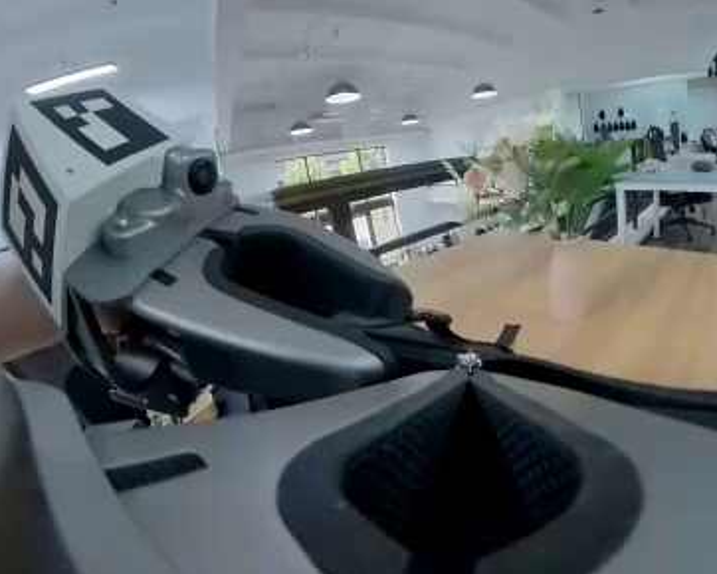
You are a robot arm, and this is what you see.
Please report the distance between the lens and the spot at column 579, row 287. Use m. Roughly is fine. Measured from the camera, the spot at column 579, row 287 is 0.35 m away.
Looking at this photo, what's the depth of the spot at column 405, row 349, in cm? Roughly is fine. The camera is separated from the spot at column 405, row 349 by 12 cm.
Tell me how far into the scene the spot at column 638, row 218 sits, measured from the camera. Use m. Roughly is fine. The spot at column 638, row 218 is at a depth of 2.00 m.
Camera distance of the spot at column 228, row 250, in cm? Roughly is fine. The spot at column 228, row 250 appears at a camera distance of 15 cm.
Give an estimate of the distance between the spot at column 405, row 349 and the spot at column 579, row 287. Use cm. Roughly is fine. The distance separating the spot at column 405, row 349 and the spot at column 579, row 287 is roughly 38 cm.
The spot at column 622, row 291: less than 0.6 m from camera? Yes.
